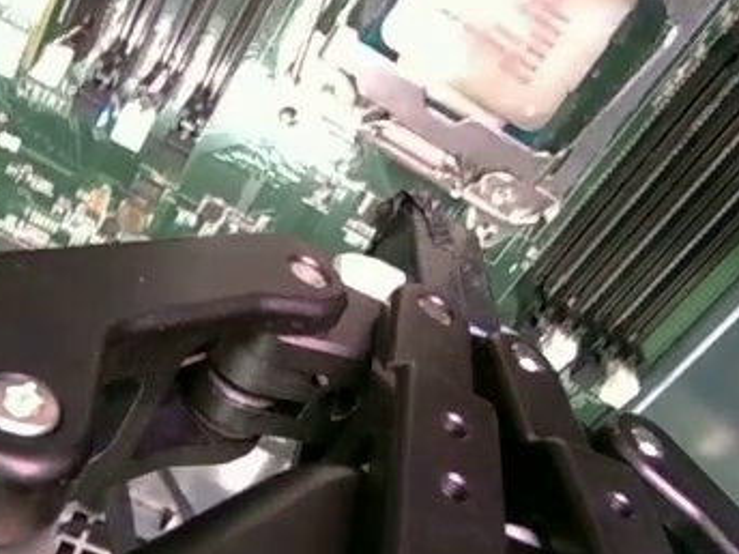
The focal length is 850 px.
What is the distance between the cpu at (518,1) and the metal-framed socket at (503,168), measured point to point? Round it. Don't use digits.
four centimetres

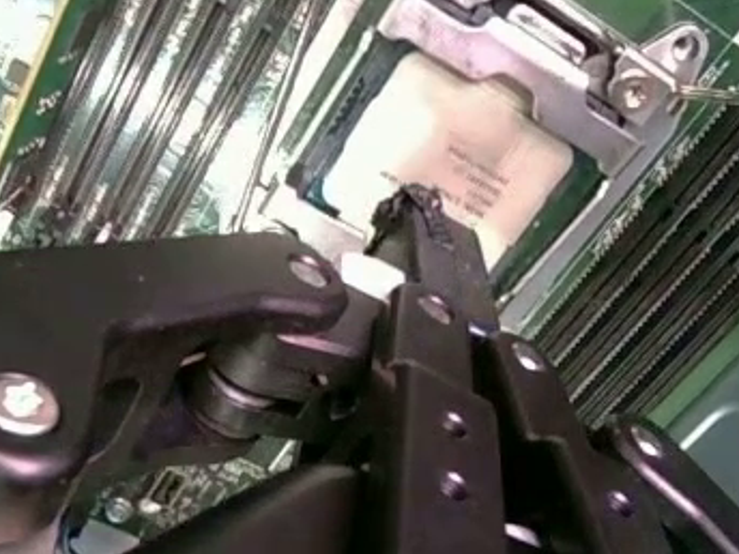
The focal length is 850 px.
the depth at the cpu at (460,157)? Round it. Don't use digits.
eighteen centimetres

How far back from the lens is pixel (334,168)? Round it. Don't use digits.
eighteen centimetres

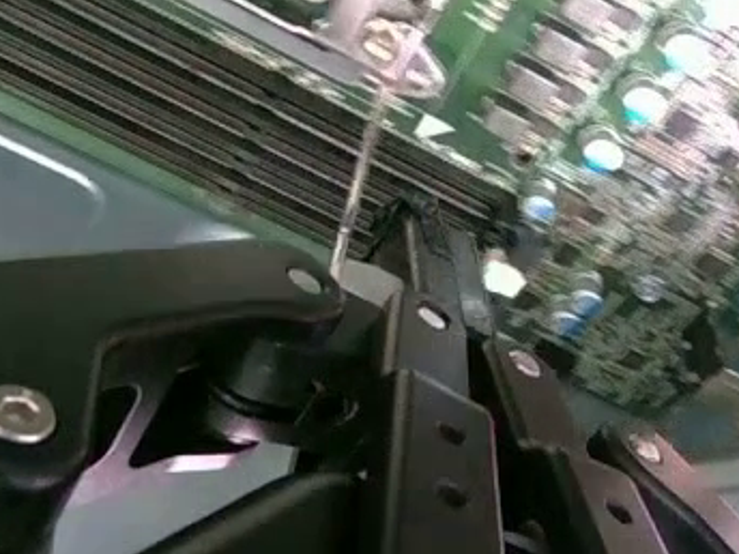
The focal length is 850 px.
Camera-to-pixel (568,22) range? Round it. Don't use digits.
nineteen centimetres

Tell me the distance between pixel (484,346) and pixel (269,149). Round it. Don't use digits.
eleven centimetres

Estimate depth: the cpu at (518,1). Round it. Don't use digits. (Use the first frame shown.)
eighteen centimetres

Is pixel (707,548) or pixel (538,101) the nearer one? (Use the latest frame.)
pixel (707,548)

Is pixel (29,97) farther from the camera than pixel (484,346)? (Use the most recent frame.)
yes

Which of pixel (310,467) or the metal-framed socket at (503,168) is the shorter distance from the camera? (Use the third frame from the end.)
pixel (310,467)

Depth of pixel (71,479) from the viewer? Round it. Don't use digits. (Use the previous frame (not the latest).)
seven centimetres

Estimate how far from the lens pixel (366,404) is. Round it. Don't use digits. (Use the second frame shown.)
eleven centimetres

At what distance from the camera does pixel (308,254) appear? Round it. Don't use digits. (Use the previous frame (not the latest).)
twelve centimetres

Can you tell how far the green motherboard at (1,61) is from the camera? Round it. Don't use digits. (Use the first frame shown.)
twenty centimetres

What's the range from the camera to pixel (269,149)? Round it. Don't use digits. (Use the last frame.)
twenty-two centimetres

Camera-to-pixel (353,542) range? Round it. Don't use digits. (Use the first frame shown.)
eight centimetres

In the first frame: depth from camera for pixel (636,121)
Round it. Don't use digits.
twenty centimetres

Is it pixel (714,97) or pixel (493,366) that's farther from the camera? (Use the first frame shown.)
pixel (714,97)

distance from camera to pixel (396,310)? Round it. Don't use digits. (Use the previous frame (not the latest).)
twelve centimetres

